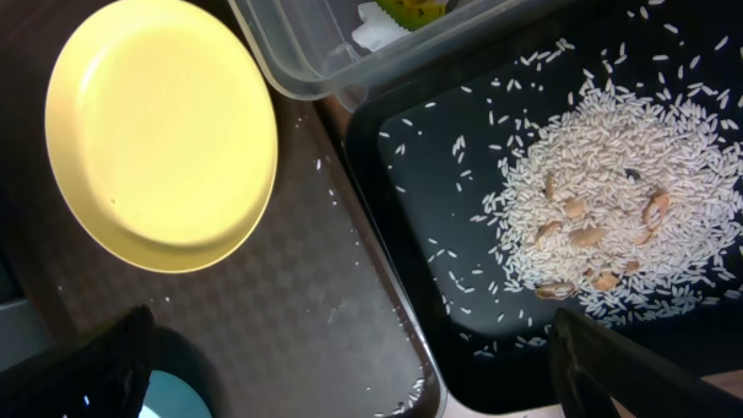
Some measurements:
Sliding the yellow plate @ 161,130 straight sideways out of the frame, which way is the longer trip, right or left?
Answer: right
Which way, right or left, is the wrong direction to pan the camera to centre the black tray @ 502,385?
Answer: left
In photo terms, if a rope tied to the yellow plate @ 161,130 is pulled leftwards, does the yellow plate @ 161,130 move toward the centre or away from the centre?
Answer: away from the centre
